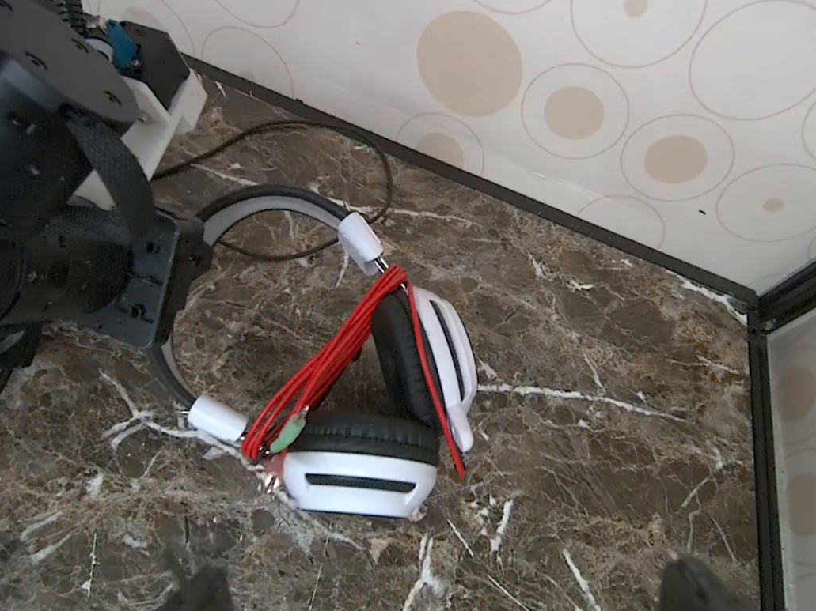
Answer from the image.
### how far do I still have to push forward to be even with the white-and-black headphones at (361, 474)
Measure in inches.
~6.2 in

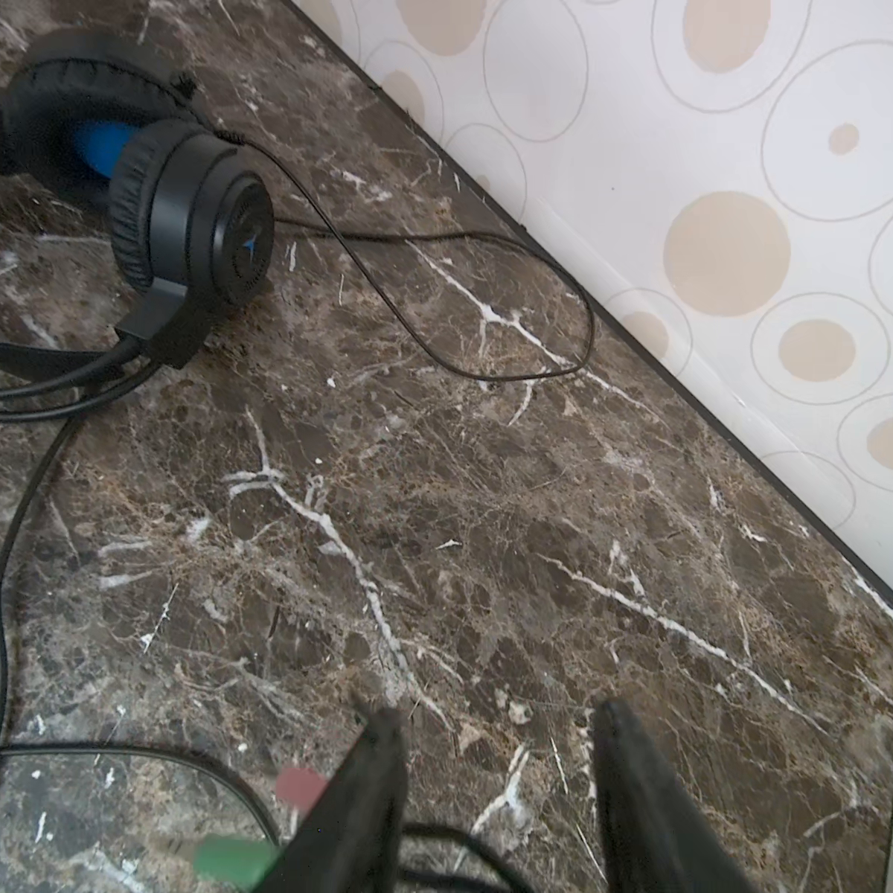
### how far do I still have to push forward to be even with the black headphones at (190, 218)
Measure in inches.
~8.9 in

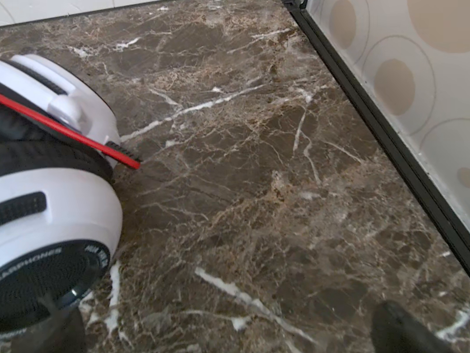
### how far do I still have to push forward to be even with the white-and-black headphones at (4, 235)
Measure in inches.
~1.3 in

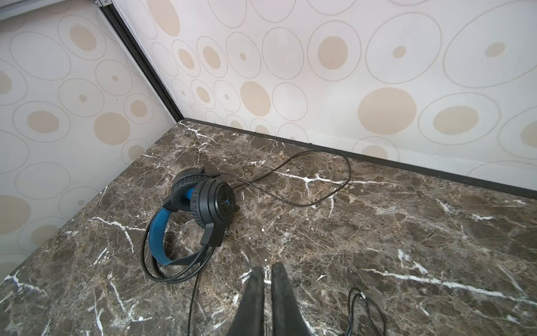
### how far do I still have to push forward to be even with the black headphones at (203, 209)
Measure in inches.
~8.8 in

